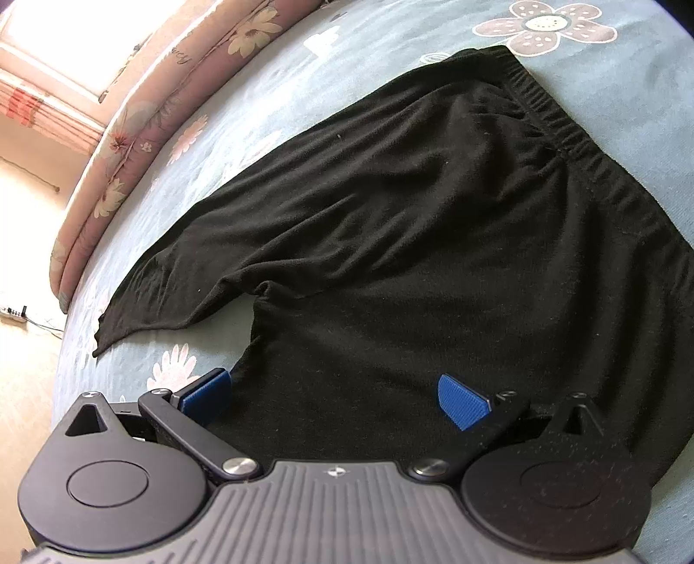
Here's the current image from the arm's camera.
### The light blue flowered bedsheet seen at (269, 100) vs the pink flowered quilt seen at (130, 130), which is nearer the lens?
the light blue flowered bedsheet

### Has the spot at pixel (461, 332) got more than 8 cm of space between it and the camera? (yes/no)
yes

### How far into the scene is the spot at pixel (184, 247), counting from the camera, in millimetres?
403 mm

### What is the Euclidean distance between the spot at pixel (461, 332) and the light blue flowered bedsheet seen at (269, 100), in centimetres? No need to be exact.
45 cm

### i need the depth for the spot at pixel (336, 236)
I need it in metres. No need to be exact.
0.23 m

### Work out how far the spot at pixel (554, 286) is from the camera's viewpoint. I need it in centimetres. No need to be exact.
14 cm

